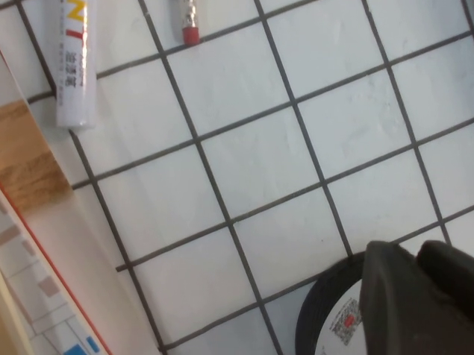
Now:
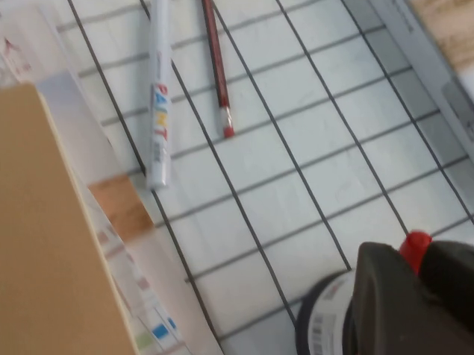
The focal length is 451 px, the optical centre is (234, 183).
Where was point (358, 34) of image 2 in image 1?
out of view
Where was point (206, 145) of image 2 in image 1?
[155, 57]
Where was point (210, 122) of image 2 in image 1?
[163, 18]
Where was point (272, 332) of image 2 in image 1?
[238, 335]
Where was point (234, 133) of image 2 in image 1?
[200, 39]
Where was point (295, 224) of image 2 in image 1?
[283, 187]
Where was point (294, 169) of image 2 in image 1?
[288, 104]
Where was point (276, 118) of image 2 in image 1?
[268, 16]
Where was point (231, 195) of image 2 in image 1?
[190, 142]
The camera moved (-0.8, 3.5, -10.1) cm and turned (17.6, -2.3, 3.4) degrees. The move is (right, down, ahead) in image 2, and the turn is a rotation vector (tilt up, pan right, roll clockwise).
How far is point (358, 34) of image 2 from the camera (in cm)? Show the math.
Match in image 1: out of view, so can't triangulate
Depth ≈ 34.3 cm
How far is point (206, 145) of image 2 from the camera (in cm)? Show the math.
Match in image 1: (155, 57)
Lens distortion: small
With the camera's turn undone = (155, 57) rotated by (-17.6, 2.3, -3.4) degrees = (173, 203)
Shift in y = 203 - 145 = 58 px
Pixels from centre = 203 - 183 = 20 px
Depth = (focal length * move down - pixels from centre * move ahead) / shift = (451 * 3.5 - 20 * (-10.1)) / 58 = (1578.5 - (-202)) / 58 = 1780.5 / 58 = 30.7 cm
